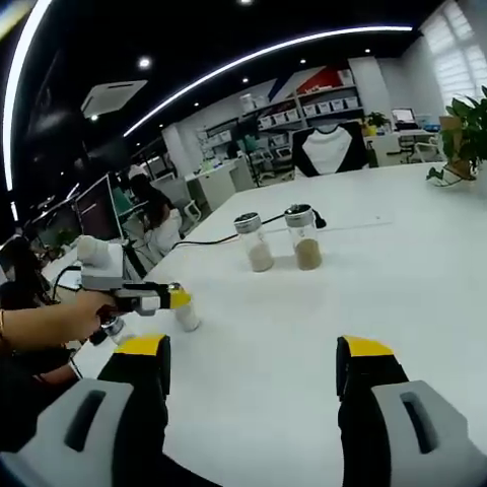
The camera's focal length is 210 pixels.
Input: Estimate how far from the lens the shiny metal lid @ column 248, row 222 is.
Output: 42.5 cm
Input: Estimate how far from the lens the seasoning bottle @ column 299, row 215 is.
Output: 37.6 cm
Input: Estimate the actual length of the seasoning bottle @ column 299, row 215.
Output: 13.0 cm
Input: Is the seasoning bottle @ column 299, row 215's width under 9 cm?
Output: yes
